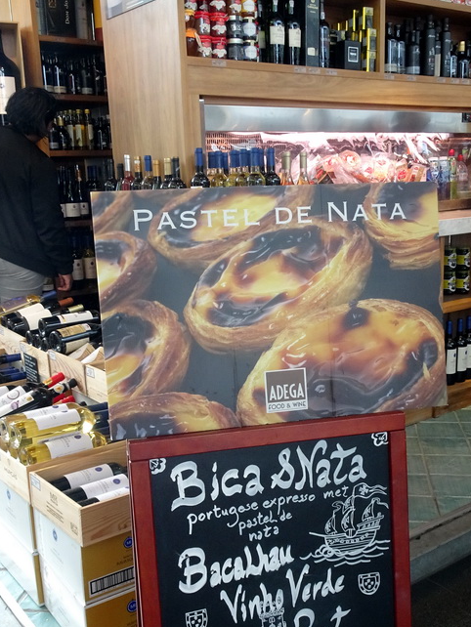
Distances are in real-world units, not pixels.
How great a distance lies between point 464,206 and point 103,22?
93.5 inches

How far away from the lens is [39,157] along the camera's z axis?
3.85 meters

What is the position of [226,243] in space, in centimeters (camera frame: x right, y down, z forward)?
(-2, -14, 139)

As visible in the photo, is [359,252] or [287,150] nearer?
[359,252]

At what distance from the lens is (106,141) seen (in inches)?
203

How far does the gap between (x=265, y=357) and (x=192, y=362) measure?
0.15 m

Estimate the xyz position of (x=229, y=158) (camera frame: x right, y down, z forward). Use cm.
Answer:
(-3, -78, 355)

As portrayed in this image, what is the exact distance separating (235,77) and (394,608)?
9.02 ft

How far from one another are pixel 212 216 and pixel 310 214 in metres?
0.21

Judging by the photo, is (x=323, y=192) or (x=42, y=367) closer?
(x=323, y=192)

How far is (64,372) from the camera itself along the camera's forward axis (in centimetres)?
266

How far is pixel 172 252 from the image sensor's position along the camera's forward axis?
1.36 metres

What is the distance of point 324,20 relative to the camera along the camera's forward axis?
13.5 feet

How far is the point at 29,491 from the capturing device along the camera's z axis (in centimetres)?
201

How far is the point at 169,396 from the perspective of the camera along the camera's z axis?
53.7 inches

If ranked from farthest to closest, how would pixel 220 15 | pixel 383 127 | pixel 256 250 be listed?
pixel 383 127, pixel 220 15, pixel 256 250

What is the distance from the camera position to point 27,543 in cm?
218

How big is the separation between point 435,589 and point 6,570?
5.03 feet

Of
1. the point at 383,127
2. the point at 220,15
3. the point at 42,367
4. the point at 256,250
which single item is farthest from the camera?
the point at 383,127

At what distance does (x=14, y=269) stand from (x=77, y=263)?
1.17 meters

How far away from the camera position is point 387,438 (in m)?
1.50

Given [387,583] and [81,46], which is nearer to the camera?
[387,583]

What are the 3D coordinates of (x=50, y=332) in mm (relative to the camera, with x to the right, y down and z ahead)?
(-750, 79, 2825)
